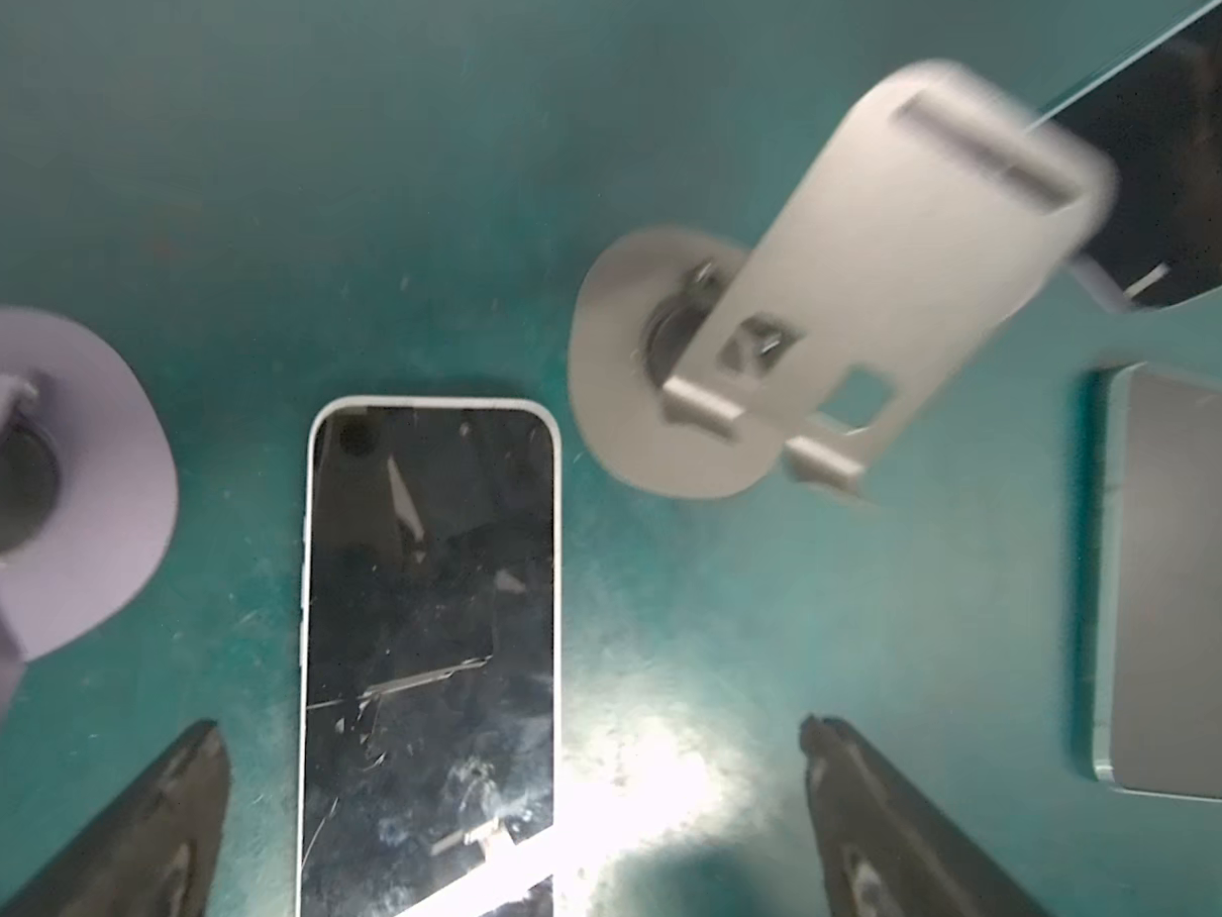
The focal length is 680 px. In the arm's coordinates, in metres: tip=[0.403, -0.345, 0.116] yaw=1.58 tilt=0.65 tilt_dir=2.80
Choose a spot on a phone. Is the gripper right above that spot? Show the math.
Phone: at (427, 767)
Where the gripper would land: (424, 618)
Gap right in the image ≈ 0.002 m
Gap up in the image ≈ -0.039 m
Image right, in the arm's axes = (cos(yaw), sin(yaw)) = (cos(1.58), sin(1.58)) = (-0.009, 1.000)
Image up, in the arm's axes = (-sin(yaw), cos(yaw)) = (-1.000, -0.009)
Move = gap right × image right + gap up × image up = 0.002 × (-0.009, 1.000) + (-0.039) × (-1.000, -0.009) = (0.039, 0.002) m
New position = tip + move = (0.403, -0.345) + (0.039, 0.002) = (0.442, -0.343) m
Length of the move = √(0.039² + 0.002²) = 0.039 m
Lined up (within 0.02 m)? 0.039 ≥ 0.02, so no
